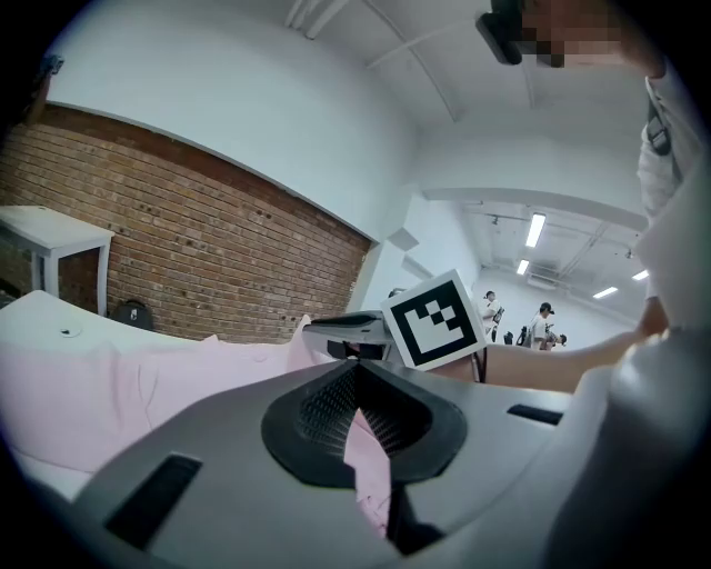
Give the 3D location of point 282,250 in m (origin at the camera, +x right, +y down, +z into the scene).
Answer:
(-0.573, -0.229, 1.247)

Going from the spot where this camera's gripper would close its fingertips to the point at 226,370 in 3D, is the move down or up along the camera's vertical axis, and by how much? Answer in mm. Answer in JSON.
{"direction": "down", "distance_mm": 120}

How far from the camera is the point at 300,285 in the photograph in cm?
142.3

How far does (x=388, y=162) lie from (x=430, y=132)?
0.919m

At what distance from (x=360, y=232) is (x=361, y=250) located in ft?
0.764

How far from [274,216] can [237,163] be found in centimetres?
44.6

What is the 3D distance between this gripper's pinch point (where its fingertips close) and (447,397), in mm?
61

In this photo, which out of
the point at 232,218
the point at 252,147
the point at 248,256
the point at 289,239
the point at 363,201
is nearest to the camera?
the point at 252,147

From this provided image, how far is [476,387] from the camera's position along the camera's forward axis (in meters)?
0.059

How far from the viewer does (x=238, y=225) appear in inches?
38.93

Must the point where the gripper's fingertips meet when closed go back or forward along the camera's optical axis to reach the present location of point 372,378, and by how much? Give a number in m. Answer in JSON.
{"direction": "back", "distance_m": 0.026}

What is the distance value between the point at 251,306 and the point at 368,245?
128.9cm

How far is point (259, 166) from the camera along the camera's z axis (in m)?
0.863

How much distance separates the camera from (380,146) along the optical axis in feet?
4.564

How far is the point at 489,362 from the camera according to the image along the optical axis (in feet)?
0.406

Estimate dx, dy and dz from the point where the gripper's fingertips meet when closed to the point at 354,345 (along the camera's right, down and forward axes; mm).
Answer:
(-9, 13, 53)

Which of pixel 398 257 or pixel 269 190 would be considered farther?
pixel 398 257

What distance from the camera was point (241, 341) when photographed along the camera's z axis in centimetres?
119.1

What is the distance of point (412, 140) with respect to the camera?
164.4 centimetres

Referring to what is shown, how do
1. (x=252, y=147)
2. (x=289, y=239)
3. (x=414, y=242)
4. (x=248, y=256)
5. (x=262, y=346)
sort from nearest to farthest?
(x=262, y=346) < (x=252, y=147) < (x=248, y=256) < (x=289, y=239) < (x=414, y=242)

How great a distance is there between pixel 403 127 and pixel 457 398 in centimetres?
238.0

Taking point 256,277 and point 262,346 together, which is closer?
point 262,346

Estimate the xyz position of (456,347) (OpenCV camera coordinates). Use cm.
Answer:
(7.3, 4.9, 10.7)

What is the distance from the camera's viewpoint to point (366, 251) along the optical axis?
5.965 ft

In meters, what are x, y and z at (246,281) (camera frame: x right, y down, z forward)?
(-0.815, 0.016, 1.119)

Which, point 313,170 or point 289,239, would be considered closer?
point 313,170
